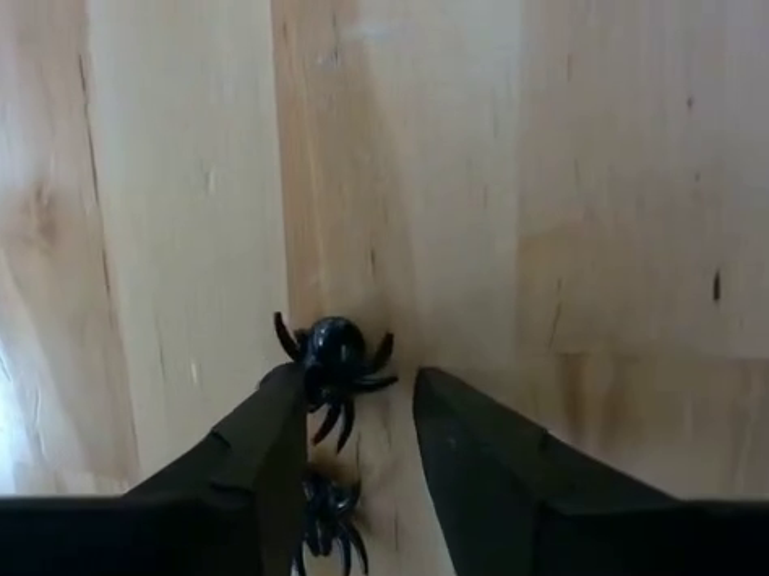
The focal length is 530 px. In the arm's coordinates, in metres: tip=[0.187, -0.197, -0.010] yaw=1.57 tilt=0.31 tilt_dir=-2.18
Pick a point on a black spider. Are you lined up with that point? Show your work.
Black spider: pixel (331, 352)
Where the gripper would land: (364, 388)
Offset right in the picture ≈ -0.007 m
Offset up in the picture ≈ 0.008 m
Picture right, in the arm's axes = (cos(yaw), sin(yaw)) = (cos(1.57), sin(1.57)) = (0.001, 1.000)
Picture up, in the arm's axes = (-sin(yaw), cos(yaw)) = (-1.000, 0.001)
Move = offset right × picture right + offset up × picture up = -0.007 × (0.001, 1.000) + 0.008 × (-1.000, 0.001) = (-0.008, -0.007) m
Goal = tip + move = (0.187, -0.197) + (-0.008, -0.007) = (0.179, -0.204) m
Distance to move = √((-0.008)² + (-0.007)²) = 0.011 m
Lined up (within 0.02 m)? 0.011 < 0.02, so yes
